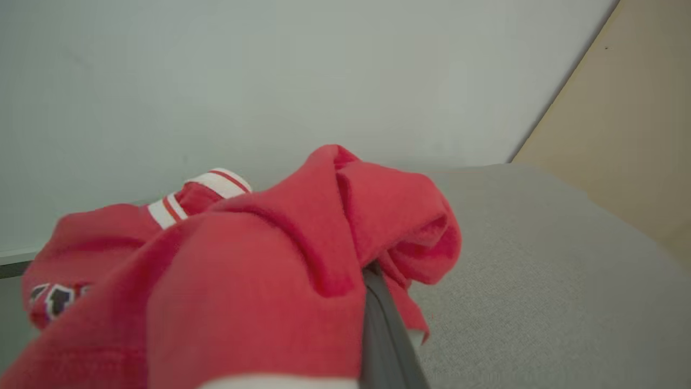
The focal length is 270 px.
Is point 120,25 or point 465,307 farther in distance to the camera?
point 120,25

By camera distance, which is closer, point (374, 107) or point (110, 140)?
point (110, 140)

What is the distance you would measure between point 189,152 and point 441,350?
1.716ft

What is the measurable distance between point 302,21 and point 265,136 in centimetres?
21.3

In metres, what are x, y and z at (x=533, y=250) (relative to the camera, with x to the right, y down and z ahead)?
(0.244, 0.046, 0.338)

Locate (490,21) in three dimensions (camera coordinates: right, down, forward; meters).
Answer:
(0.318, -0.422, 0.557)

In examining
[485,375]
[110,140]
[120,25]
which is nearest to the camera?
[485,375]

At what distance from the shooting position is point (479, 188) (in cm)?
44.7

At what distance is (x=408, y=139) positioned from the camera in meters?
0.694

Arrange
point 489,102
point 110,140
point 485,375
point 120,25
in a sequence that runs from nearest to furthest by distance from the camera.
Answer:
point 485,375, point 120,25, point 110,140, point 489,102

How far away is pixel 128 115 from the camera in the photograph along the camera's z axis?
1.365 feet

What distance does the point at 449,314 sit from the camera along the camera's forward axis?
0.804ft

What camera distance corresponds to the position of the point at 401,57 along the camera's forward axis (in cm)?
53.7

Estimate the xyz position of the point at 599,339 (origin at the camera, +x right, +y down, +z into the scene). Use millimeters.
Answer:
(257, 125, 253)

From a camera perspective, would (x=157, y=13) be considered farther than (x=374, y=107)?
No

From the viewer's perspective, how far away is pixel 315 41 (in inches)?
18.05

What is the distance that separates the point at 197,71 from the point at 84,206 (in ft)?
1.100

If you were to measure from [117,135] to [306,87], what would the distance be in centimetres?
33.5

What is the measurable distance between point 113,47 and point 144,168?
202 millimetres

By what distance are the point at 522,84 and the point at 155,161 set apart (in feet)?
3.038

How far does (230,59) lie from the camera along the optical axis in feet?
1.392

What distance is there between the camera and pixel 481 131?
2.594 ft

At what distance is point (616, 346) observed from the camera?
25.0 centimetres
